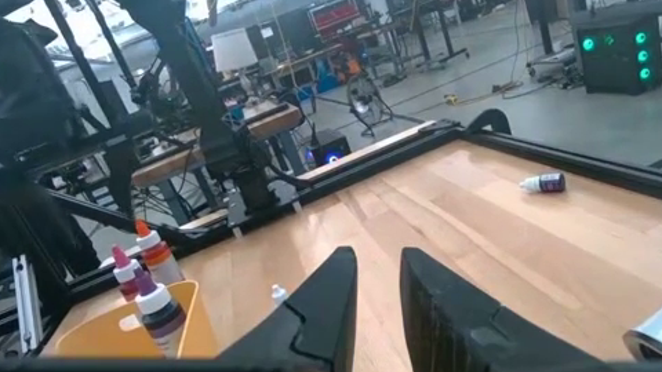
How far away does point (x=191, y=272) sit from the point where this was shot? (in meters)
about 0.685 m
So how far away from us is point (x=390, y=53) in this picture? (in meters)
about 4.574 m
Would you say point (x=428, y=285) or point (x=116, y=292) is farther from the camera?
point (x=116, y=292)
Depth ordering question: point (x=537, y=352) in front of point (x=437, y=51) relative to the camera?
yes
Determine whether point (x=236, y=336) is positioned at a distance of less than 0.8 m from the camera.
yes
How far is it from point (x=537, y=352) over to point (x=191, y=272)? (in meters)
about 0.680 m
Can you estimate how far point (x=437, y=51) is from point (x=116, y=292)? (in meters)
about 4.596 m
